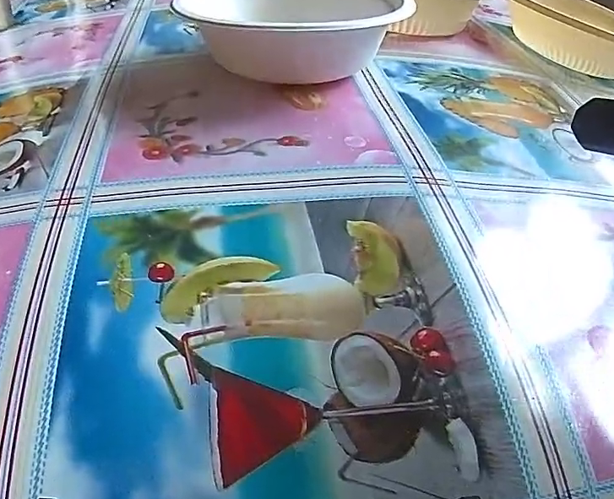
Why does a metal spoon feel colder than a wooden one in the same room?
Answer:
Metal conducts heat away from your skin faster than wood does.
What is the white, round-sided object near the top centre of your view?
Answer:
A white bowl
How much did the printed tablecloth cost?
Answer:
Can't tell from the photo
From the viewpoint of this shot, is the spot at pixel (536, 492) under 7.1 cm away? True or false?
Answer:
False
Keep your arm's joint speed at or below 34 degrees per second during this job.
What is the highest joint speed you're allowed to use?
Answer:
34 degrees per second
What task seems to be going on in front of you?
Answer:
It looks like a tabletop task with bowls or containers, but the photo doesn't show exactly what is being done.
